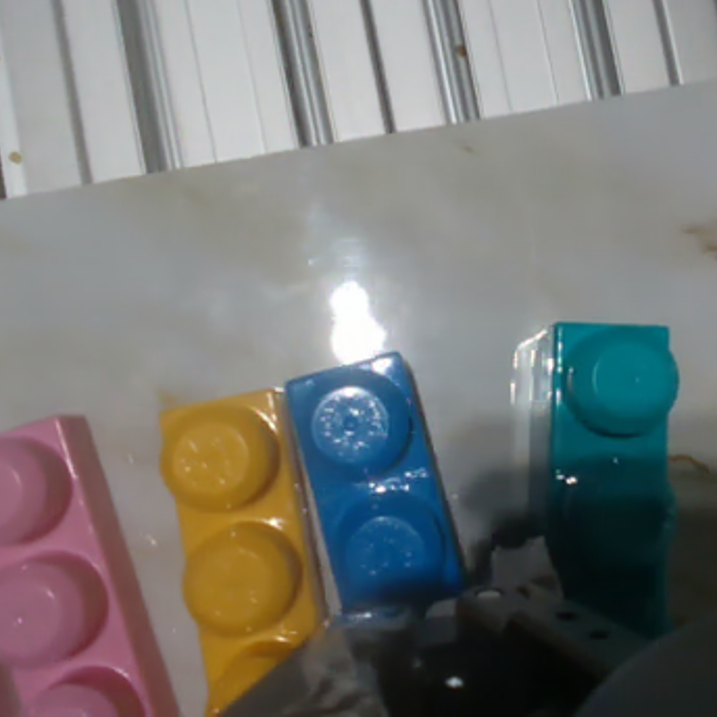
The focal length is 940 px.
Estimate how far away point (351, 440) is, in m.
0.228
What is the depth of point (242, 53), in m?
0.287
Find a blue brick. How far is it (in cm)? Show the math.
Location: (361, 434)
Opposite edges: (317, 504), (436, 471)
Apparent size = √((436 - 317)² + (504 - 471)²) = 123 px
True size ≈ 3.0 cm
Distance = focal length × true size / apparent size = 940 × 3.0 / 123 = 22.9 cm
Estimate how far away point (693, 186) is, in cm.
29.3
